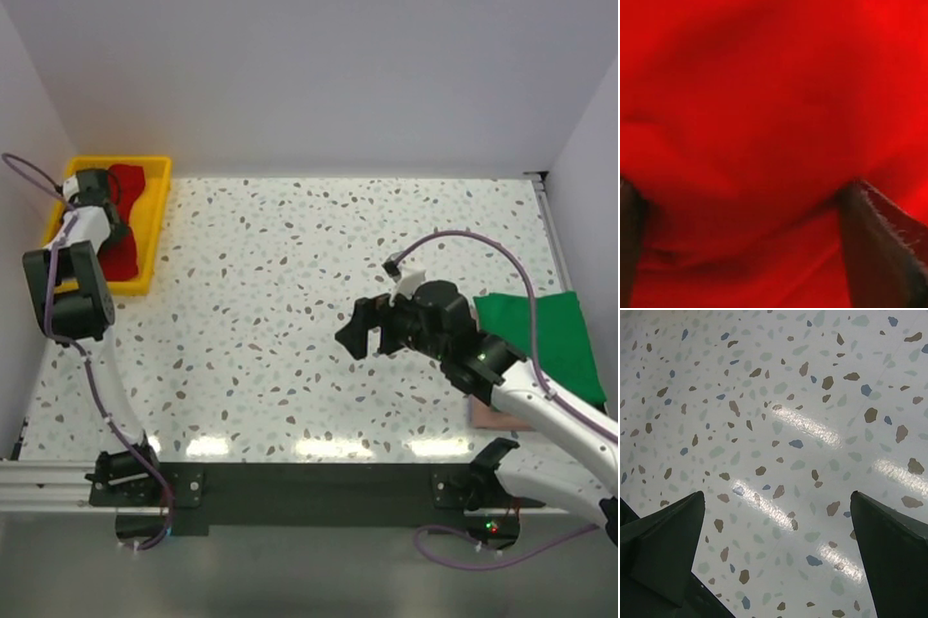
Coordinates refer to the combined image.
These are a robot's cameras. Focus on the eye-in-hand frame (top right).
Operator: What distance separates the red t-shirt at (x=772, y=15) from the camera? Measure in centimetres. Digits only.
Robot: 12.8
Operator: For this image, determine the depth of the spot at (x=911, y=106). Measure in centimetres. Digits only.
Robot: 13.3
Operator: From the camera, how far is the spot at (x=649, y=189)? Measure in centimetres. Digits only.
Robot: 13.5
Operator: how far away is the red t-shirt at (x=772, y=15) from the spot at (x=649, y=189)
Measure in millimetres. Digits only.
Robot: 55
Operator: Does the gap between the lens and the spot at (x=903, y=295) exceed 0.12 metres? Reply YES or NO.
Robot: NO
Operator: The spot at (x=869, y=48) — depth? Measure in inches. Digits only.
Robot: 5.1
